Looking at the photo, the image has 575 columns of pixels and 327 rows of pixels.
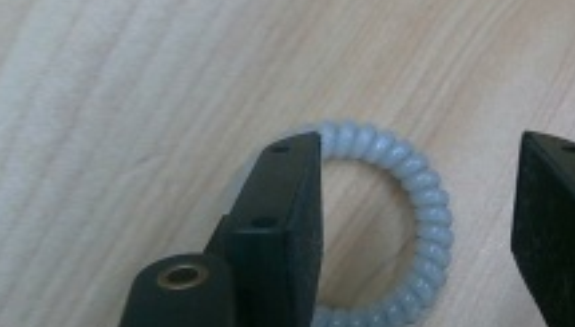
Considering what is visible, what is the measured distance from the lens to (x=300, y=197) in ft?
0.288

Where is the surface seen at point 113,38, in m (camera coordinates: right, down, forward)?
(-0.040, -0.029, 0.147)

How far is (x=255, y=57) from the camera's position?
0.148 m

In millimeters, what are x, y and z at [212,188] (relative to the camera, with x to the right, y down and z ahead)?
(-17, 6, 139)

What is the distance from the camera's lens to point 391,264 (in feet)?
0.447

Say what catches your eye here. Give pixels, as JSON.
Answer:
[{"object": "pale coiled hair tie", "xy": [383, 234]}]

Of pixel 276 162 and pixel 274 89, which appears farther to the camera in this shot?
pixel 274 89

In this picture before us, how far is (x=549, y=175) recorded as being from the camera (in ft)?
0.289

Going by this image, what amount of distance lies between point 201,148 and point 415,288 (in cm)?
5.9

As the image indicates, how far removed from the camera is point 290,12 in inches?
5.95

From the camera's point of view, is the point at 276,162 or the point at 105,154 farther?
the point at 105,154

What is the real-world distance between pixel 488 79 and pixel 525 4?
0.087 feet

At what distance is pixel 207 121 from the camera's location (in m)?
0.143

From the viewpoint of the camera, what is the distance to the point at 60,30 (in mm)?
147

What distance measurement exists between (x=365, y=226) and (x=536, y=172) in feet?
0.173

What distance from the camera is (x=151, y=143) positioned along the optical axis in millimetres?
141

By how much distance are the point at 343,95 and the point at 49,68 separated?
68mm
